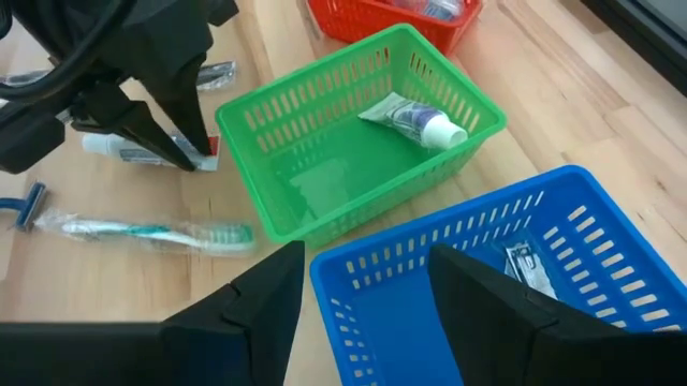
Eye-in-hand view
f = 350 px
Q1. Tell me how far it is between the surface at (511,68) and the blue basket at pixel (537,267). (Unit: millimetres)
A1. Around 178mm

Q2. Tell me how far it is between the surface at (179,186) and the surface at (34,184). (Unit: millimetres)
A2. Around 122mm

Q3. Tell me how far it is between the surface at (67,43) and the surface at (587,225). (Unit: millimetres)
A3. Around 295mm

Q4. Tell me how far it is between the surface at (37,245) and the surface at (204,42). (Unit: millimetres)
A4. Around 217mm

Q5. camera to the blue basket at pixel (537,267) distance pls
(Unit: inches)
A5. Around 7.9in

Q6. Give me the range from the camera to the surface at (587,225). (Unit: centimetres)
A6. Around 18.3cm

